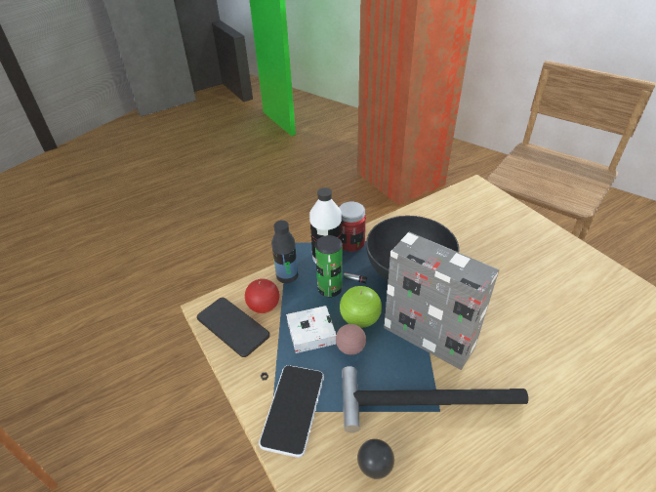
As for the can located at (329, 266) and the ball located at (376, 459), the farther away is the can.
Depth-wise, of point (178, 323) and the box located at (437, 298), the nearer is the box located at (437, 298).
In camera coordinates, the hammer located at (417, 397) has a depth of 0.815m.
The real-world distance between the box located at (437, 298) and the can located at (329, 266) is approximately 0.233m.
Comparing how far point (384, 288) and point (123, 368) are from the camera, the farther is point (123, 368).
